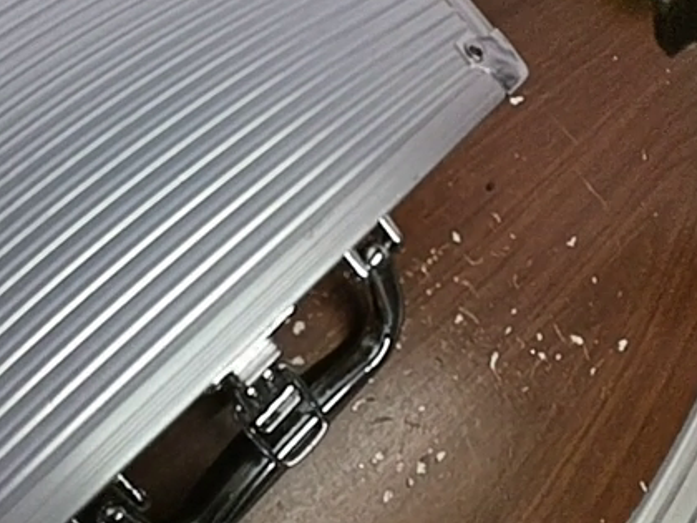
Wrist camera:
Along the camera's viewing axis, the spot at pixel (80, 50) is 3.6 inches out.
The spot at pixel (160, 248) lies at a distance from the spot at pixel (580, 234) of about 7.6 inches.
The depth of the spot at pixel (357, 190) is 4.3 inches.
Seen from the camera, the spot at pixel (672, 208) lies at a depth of 10.7 inches.
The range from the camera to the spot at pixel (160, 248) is 3.6 inches.
